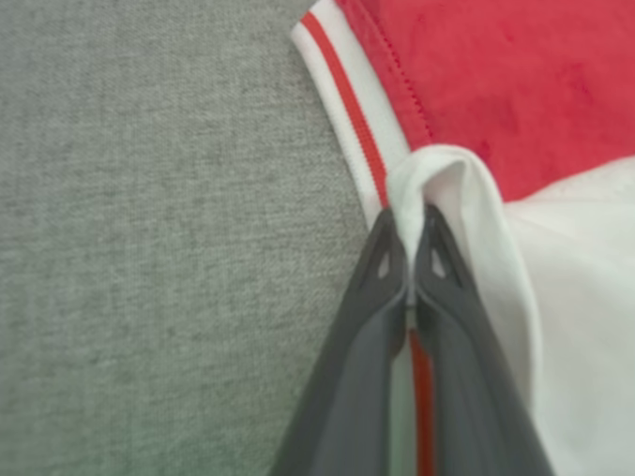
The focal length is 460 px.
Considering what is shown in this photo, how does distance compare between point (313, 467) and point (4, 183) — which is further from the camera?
point (4, 183)

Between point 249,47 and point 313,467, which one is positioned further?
point 249,47

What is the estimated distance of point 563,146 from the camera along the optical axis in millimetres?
96

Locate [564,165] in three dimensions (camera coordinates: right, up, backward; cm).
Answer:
(5.6, 1.6, -9.5)

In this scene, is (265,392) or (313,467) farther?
(265,392)

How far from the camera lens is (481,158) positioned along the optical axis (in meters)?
0.096

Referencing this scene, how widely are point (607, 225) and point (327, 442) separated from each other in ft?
0.233

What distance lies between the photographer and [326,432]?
6.1 cm

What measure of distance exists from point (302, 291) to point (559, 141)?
66 mm

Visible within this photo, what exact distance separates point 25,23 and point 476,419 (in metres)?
0.136

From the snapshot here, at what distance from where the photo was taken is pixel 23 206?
0.338ft

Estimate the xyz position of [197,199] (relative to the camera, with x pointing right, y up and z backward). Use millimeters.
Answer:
(-24, 8, -100)

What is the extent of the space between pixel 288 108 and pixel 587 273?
74 millimetres

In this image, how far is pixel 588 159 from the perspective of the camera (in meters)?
0.095

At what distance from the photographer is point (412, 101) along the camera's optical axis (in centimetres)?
10.2

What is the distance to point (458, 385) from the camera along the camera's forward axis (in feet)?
0.215

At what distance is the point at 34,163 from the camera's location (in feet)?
0.348

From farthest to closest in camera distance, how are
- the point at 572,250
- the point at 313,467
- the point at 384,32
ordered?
1. the point at 384,32
2. the point at 572,250
3. the point at 313,467

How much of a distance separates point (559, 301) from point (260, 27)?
0.095 meters

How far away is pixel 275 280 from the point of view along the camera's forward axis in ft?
0.305

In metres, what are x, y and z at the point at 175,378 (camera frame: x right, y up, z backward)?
(-0.025, -0.025, -0.089)

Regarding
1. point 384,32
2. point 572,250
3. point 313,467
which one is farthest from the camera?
point 384,32

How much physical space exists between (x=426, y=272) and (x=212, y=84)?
0.067m
